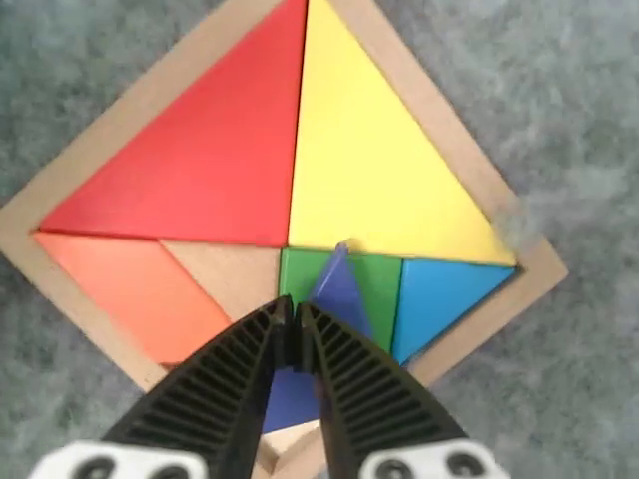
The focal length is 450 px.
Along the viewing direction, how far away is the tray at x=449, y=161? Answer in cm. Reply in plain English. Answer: Measured from the camera, the tray at x=449, y=161 is 13.0 cm away.
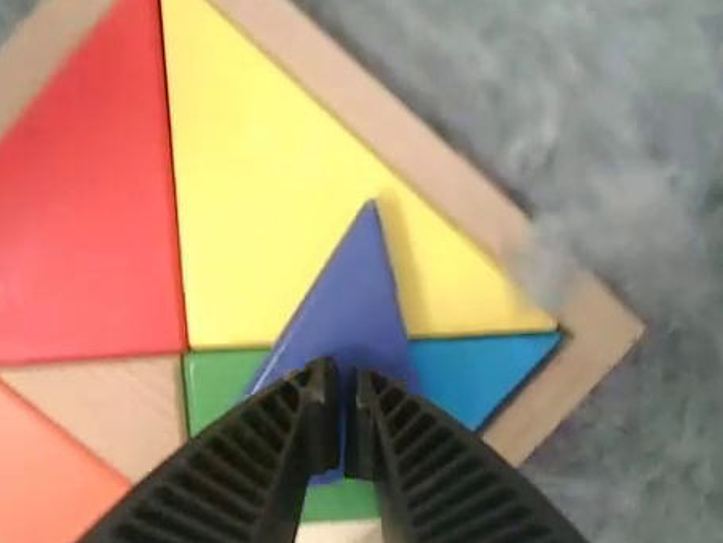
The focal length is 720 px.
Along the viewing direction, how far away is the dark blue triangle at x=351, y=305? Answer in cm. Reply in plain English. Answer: Measured from the camera, the dark blue triangle at x=351, y=305 is 12.9 cm away.
